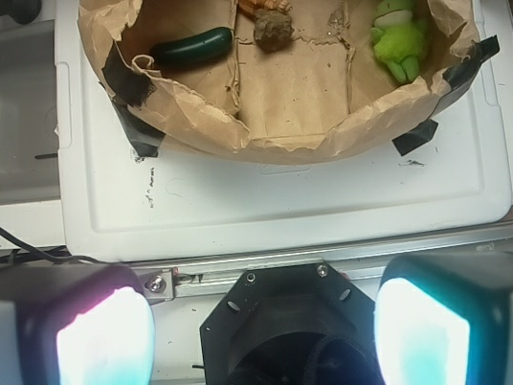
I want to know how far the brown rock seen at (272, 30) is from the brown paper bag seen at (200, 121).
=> 5.7 in
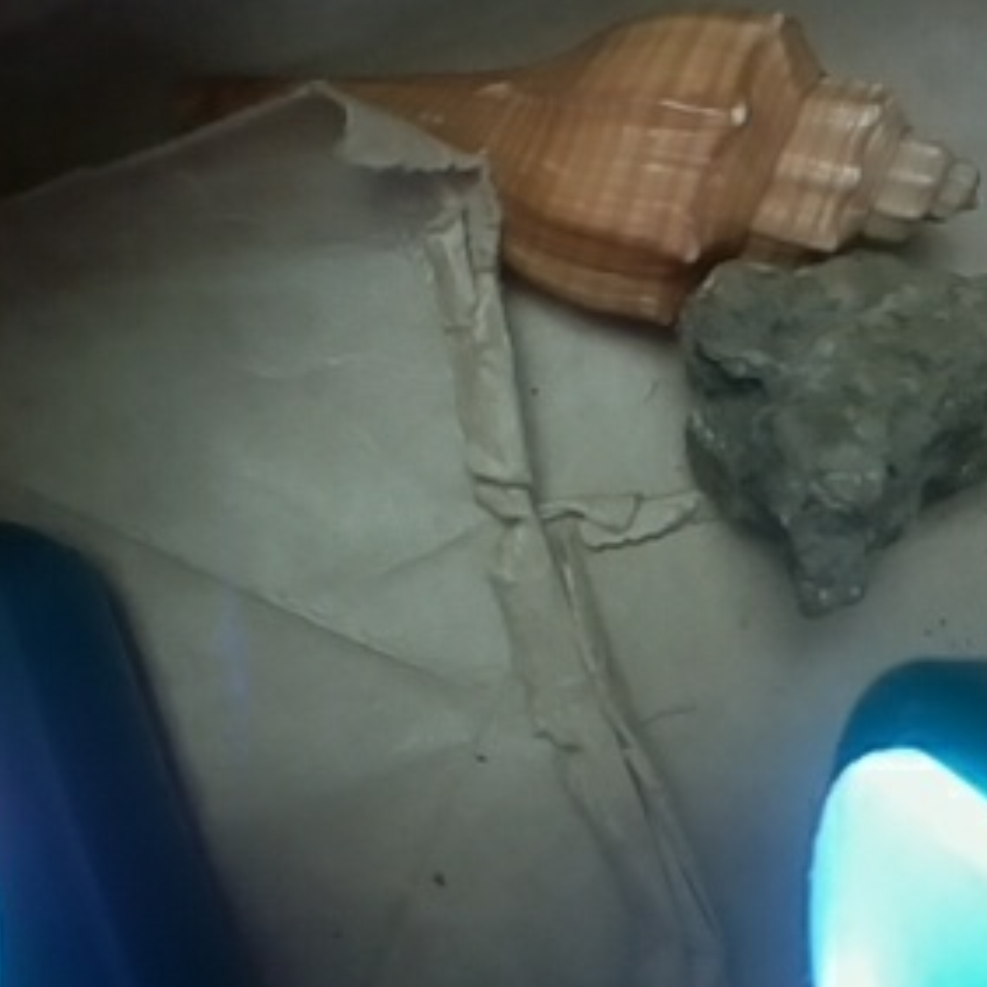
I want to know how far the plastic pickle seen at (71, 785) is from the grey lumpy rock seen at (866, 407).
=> 3.4 in
